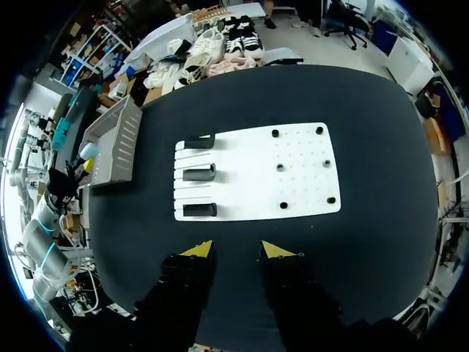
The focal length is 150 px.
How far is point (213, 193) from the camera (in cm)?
26.7
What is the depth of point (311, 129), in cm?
24.1
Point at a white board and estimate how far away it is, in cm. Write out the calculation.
Position in the image: (256, 182)
Edge pixels: (250, 128), (258, 219)
Size in pixels = √((258 − 250)² + (219 − 128)²) = 91 px
Real size ≈ 15.9 cm
Distance = focal length × real size / size in pixels = 150 × 15.9 / 91 = 26.2 cm
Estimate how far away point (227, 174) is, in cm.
26.5
